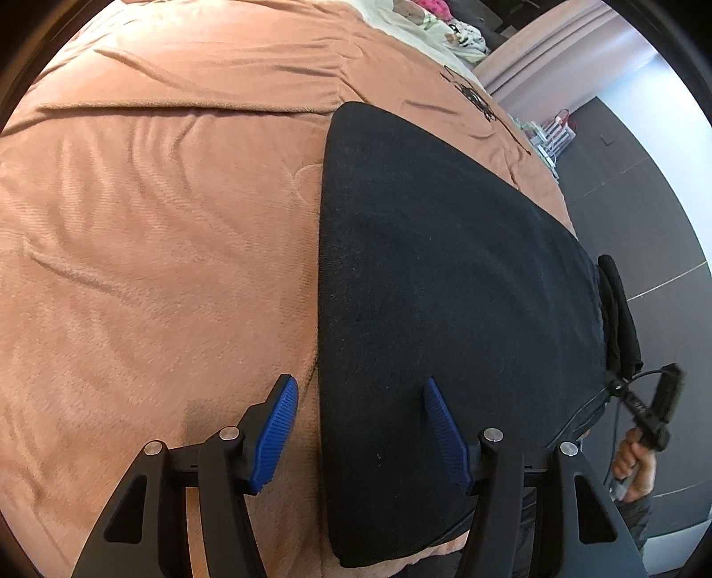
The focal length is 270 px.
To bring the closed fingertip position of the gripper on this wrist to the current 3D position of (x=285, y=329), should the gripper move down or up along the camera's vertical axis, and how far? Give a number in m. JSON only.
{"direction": "up", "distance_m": 0.024}

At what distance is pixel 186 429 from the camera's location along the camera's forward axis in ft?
0.252

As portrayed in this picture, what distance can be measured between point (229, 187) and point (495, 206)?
0.672ft

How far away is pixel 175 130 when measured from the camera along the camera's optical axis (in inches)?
4.43

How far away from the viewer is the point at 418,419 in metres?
0.112

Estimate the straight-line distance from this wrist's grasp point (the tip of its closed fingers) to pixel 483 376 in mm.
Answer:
72

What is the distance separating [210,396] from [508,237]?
230mm

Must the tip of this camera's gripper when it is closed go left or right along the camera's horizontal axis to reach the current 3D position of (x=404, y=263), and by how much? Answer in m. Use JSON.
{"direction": "right", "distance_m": 0.025}

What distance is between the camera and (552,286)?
0.213 metres

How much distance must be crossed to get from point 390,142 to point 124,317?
7.50 inches

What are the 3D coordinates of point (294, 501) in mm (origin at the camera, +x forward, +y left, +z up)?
(85, 24, -77)

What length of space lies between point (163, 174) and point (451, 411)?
6.65 inches

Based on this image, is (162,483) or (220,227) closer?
(162,483)

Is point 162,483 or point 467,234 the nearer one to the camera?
point 162,483

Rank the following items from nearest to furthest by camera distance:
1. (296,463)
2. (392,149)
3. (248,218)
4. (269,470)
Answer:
(269,470), (296,463), (248,218), (392,149)

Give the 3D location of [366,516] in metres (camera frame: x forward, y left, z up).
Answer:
(0.087, -0.004, -0.086)

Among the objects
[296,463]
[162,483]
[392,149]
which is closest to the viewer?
[162,483]

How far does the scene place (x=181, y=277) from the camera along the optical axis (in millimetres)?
95

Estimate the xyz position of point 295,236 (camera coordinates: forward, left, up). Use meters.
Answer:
(0.131, 0.030, 0.034)

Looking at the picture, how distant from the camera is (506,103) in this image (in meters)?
1.065

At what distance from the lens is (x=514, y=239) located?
0.201 m

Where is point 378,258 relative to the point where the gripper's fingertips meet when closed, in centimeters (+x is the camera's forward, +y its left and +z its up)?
(0.1, -1.1, 5.7)

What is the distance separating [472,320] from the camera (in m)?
0.146

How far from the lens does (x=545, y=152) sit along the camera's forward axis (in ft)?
3.674

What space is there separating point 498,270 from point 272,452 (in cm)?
17.5

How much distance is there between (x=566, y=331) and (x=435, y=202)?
179 millimetres
